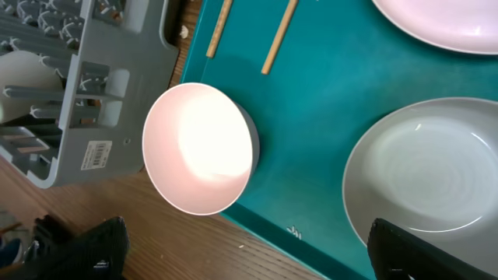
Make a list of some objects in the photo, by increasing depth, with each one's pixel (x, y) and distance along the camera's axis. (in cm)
1. pink plate: [462, 26]; 17.4 cm
2. teal tray: [340, 67]; 21.5 cm
3. gray dish rack: [113, 59]; 22.5 cm
4. wooden chopstick: [278, 37]; 23.0 cm
5. wooden chopstick: [225, 12]; 25.0 cm
6. pink plate: [201, 148]; 25.9 cm

